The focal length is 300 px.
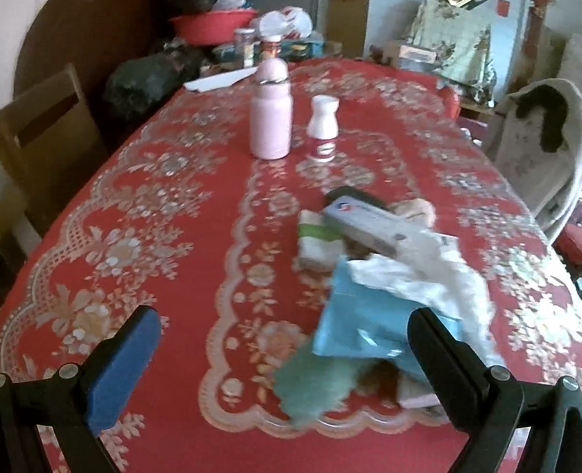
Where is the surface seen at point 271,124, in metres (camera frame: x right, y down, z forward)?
(-0.027, -0.163, 0.408)

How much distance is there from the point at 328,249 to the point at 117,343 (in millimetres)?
217

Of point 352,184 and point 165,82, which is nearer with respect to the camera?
point 352,184

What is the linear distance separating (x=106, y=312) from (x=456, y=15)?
317.6 cm

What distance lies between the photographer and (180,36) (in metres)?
1.065

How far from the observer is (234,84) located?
0.725m

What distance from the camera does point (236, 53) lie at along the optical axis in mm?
794

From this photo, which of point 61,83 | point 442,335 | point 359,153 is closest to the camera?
point 442,335

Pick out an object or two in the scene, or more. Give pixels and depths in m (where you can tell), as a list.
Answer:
- wooden chair [44,142]: 0.555 m
- red flowered tablecloth [192,214]: 0.318 m
- small white bottle [323,127]: 0.411 m
- blue packet [360,324]
- flat box [365,223]
- pink flask [271,113]: 0.400 m

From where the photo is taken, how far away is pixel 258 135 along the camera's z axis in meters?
0.417

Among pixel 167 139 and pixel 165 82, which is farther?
pixel 165 82

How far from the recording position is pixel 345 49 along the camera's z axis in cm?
230.9

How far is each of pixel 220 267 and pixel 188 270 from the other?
0.031 m

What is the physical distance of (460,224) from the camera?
335mm

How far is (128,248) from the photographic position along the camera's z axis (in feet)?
0.899

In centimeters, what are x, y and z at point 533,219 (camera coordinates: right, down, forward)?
(39.8, -2.4, 36.0)

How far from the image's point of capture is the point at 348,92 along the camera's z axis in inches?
28.02

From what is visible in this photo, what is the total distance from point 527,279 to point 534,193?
73.4cm
